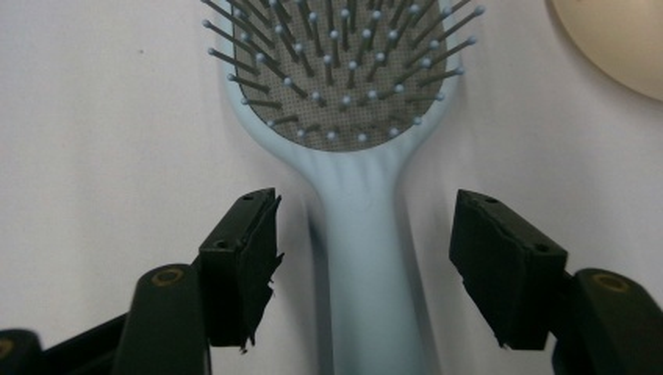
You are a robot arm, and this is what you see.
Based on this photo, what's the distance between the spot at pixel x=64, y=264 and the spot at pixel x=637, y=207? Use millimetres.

approximately 192 millimeters

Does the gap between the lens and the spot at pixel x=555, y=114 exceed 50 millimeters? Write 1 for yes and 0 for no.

1

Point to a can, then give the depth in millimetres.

This photo doesn't show any can.

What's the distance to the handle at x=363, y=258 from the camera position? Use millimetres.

approximately 84 millimeters

